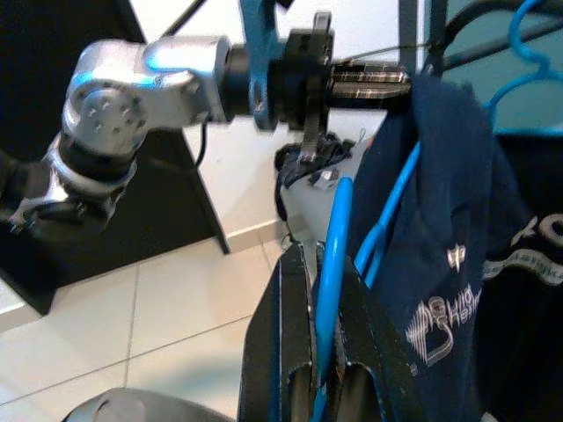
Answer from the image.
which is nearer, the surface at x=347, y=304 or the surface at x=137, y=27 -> Of the surface at x=347, y=304 and the surface at x=137, y=27, the camera is closer to the surface at x=347, y=304.
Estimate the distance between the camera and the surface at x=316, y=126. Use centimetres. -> The surface at x=316, y=126 lies at roughly 25.2 centimetres from the camera.
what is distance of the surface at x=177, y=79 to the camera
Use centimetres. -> The distance from the camera to the surface at x=177, y=79 comes out to 24.1 centimetres.
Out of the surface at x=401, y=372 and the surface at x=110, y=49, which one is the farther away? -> Seen from the camera, of the surface at x=401, y=372 and the surface at x=110, y=49 the further one is the surface at x=110, y=49.
